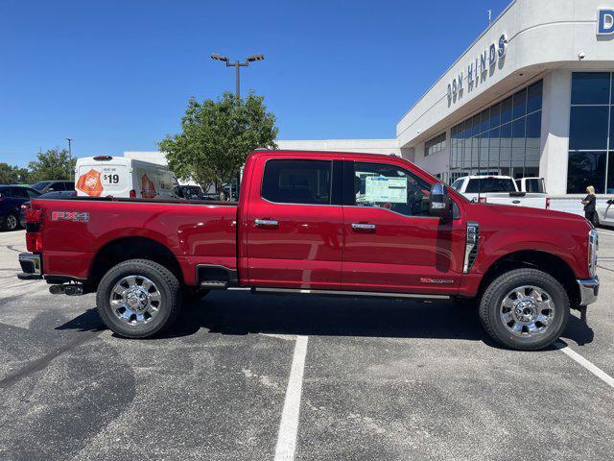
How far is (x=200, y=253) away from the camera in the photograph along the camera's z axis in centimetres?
494

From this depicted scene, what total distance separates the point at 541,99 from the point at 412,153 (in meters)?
28.7

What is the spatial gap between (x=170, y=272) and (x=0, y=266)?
689cm

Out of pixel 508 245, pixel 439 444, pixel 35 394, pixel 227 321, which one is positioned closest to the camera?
pixel 439 444

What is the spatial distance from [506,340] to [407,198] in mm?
1753

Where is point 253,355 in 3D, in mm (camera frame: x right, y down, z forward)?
(-526, 1237, 4602)

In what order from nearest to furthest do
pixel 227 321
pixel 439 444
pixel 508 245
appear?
pixel 439 444, pixel 508 245, pixel 227 321

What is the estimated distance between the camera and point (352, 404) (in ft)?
11.8

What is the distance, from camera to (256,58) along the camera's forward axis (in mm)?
23984

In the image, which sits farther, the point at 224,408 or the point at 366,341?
the point at 366,341

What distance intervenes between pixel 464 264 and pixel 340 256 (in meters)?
1.27

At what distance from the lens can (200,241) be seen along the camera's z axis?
4.90 m

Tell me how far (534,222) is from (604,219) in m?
15.2

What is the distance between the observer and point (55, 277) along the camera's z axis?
5.08m

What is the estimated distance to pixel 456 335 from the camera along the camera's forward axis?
5.32 meters

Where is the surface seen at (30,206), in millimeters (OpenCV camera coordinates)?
(-3017, -267, 5078)

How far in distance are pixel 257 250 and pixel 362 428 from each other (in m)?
2.20

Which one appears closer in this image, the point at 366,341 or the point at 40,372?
the point at 40,372

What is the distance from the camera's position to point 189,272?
16.3ft

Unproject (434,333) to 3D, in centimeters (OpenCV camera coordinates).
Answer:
(147, 119, 538)

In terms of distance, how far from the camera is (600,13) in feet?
58.4

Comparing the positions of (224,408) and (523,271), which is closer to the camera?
(224,408)

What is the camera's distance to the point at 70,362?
14.5 ft
